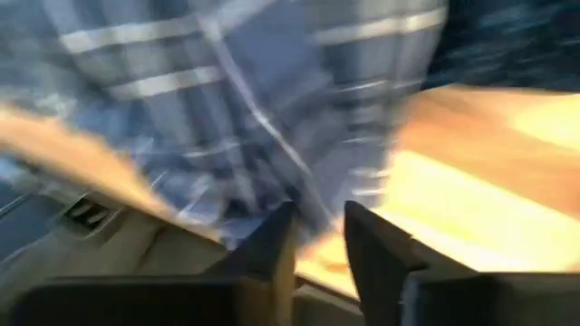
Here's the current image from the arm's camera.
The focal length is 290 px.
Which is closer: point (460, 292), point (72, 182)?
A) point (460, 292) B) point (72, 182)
A
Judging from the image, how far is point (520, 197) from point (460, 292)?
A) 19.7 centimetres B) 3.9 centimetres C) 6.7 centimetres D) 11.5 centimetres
A
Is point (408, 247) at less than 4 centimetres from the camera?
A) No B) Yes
A
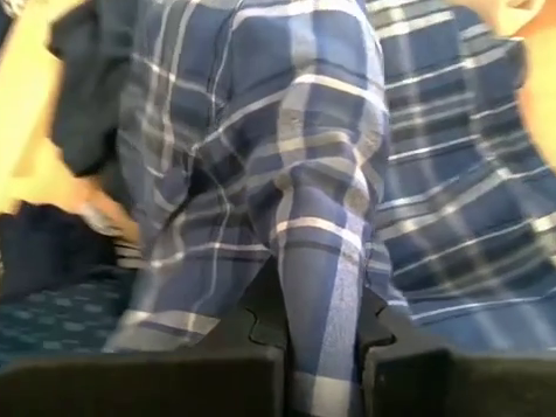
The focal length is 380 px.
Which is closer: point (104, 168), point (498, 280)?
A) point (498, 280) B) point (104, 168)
A
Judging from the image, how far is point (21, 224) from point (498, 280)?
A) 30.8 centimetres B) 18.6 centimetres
A
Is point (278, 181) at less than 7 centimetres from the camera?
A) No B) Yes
A
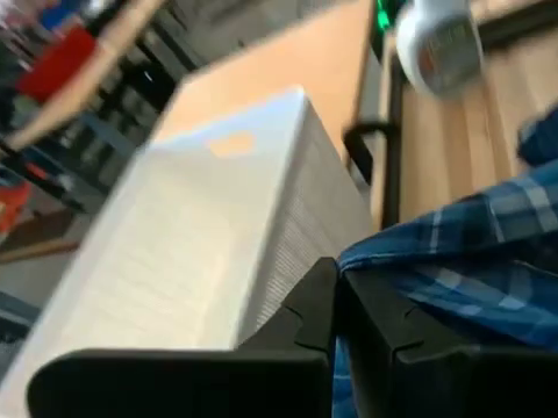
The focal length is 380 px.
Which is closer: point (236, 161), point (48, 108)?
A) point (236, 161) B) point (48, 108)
A
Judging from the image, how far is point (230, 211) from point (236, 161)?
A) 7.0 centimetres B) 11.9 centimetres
B
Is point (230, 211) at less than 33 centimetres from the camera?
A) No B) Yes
A
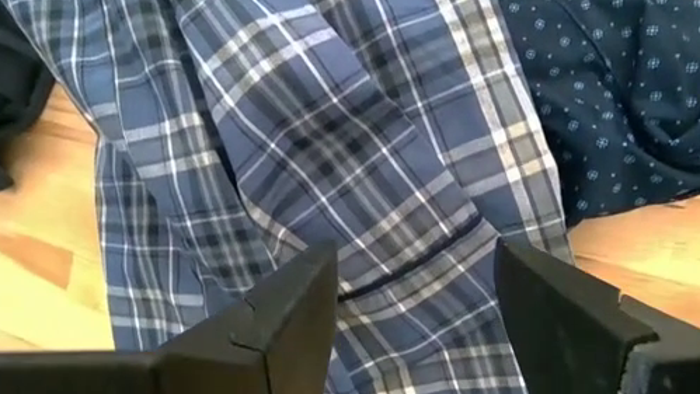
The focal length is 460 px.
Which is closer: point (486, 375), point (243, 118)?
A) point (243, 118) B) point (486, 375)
A
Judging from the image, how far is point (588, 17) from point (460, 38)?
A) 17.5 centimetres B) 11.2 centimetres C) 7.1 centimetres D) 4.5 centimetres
C
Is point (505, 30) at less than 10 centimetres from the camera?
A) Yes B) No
B
